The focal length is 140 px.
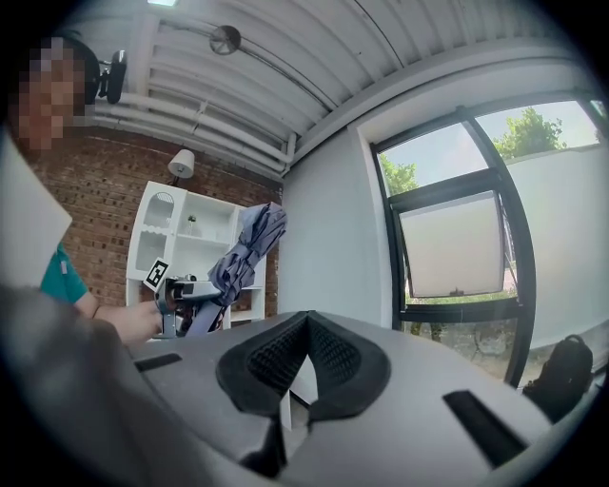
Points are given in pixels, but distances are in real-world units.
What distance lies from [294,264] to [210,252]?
30.55 inches

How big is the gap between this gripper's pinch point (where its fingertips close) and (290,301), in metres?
1.360

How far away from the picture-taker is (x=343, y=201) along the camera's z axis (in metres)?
1.082

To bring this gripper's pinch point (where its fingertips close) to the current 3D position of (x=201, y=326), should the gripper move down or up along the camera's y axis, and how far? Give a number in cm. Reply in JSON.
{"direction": "down", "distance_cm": 10.3}

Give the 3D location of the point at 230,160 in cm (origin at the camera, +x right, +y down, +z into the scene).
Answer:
(-85.5, -91.5, 135.4)

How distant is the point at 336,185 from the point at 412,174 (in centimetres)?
66.0

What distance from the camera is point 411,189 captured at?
975 mm

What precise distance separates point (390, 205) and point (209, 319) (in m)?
1.242

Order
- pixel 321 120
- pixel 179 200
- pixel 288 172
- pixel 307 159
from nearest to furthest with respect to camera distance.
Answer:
pixel 179 200 < pixel 321 120 < pixel 307 159 < pixel 288 172

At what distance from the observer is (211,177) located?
122.9cm

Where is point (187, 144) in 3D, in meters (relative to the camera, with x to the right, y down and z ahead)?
(-1.205, -0.991, 1.020)

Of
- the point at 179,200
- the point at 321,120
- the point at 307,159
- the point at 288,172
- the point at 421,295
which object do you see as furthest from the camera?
the point at 288,172

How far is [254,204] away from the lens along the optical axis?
1.531 m

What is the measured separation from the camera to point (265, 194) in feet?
5.422

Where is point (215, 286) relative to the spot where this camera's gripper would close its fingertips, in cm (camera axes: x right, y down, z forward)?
(-15.2, 2.3, 11.1)

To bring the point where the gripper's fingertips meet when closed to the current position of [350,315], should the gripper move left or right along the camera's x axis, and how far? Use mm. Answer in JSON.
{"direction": "right", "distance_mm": 290}

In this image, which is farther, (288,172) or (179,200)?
(288,172)

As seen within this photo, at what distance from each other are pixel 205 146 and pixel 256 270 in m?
1.313

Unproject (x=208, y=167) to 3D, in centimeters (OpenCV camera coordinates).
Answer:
(-102.2, -77.2, 121.2)

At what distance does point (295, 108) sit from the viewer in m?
1.140

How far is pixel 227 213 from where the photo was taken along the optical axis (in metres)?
1.177

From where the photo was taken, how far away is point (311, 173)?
1434mm

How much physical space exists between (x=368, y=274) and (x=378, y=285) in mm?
91

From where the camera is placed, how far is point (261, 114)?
3.884 ft

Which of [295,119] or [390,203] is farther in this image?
[295,119]

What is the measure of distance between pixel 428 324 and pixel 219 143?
227.1 centimetres

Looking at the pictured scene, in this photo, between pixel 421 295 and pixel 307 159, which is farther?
pixel 307 159
